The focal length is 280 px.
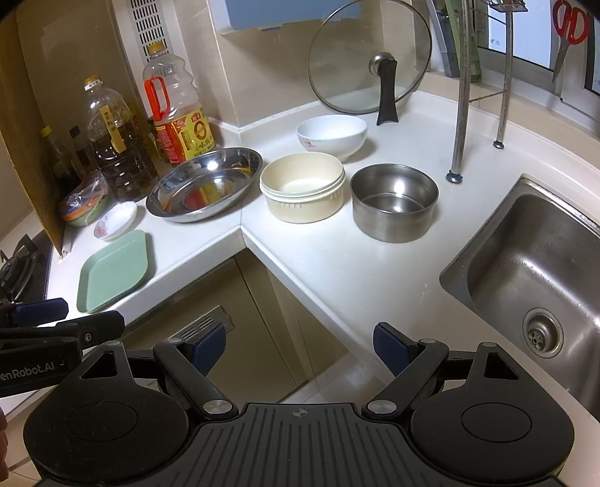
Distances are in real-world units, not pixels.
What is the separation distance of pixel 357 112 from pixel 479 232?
0.47 metres

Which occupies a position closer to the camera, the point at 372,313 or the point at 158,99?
the point at 372,313

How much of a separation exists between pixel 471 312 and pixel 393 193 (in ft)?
0.68

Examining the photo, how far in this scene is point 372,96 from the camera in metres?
0.65

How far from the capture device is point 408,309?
0.922ft

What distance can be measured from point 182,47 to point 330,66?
0.38 meters

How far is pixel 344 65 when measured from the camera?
1.854 ft

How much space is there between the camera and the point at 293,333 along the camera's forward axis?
2.219ft

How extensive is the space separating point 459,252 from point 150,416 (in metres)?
0.36

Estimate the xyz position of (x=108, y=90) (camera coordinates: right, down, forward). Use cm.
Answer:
(-36.8, -32.9, 37.5)

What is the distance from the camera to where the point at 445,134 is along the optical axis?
1.735 ft

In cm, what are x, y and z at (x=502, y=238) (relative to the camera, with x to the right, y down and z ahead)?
(38.6, -4.0, 42.9)

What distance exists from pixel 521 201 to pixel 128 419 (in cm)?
60.4

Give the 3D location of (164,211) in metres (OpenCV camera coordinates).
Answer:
(-0.228, -0.082, 0.433)

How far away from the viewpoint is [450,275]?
0.30 metres

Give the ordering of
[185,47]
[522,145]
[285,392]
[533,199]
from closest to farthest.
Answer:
1. [533,199]
2. [522,145]
3. [185,47]
4. [285,392]

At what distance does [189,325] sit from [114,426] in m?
0.45

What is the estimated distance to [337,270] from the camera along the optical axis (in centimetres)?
32.2

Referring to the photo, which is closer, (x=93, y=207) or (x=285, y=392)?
(x=93, y=207)

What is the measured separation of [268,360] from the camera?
2.293 ft

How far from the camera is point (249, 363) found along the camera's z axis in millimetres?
651

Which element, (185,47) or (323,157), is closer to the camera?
(323,157)

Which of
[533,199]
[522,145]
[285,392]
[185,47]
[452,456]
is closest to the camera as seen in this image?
[452,456]
